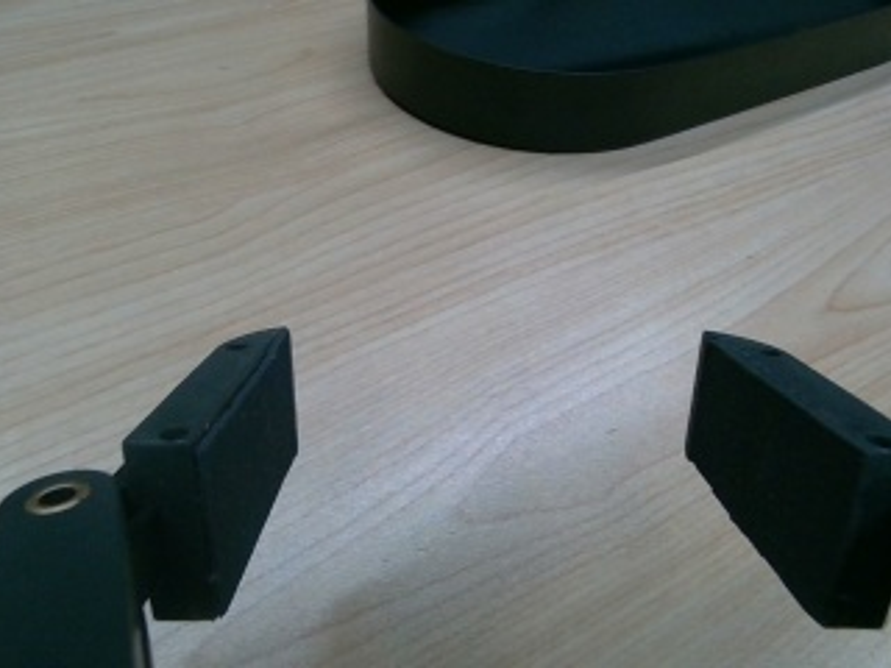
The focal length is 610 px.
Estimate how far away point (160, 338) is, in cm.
16.3
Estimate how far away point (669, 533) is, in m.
0.131
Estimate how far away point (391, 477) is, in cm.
13.9
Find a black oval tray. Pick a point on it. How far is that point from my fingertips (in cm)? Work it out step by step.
Where the fingertips would meet: pixel (489, 368), depth ≈ 11.2 cm
Black oval tray: pixel (538, 76), depth ≈ 20.3 cm
Forward = object depth - fingertip depth = 20.3 - 11.2 = 9.1 cm
Right of the fingertips ≈ 2.5 cm
Down from the fingertips ≈ -9.3 cm
Total distance = √(forward² + right² + down²) = √(9.1² + 2.5² + (-9.3)²) = 13.2 cm
